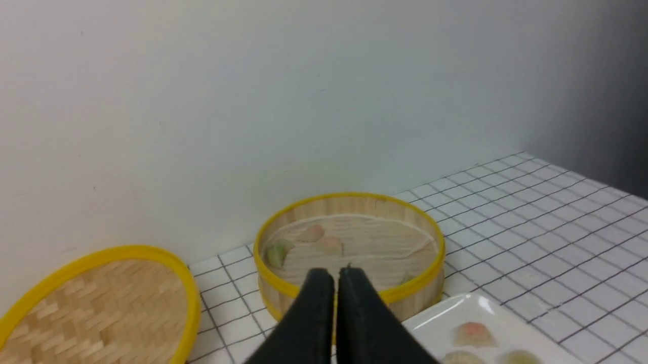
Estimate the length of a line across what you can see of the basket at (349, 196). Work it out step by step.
Real size ≈ 24.4 cm
Edge pixels: (253, 257), (444, 254)
Size in the image = √((444 - 253)² + (257 - 254)²) = 191 px
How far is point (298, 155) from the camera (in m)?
0.724
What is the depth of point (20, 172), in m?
0.526
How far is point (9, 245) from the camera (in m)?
0.556
